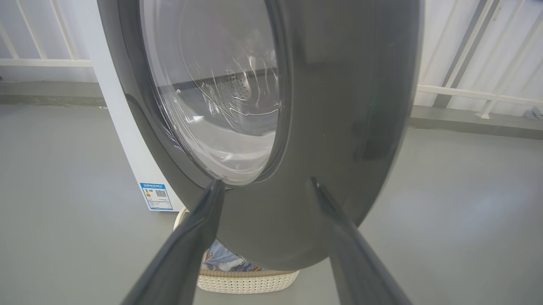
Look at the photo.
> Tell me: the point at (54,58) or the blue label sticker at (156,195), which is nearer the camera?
The blue label sticker at (156,195)
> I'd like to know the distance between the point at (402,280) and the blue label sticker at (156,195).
0.657 m
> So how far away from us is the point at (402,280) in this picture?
0.499 m
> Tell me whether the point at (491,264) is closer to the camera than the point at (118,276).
No
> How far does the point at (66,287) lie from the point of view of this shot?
0.428 m
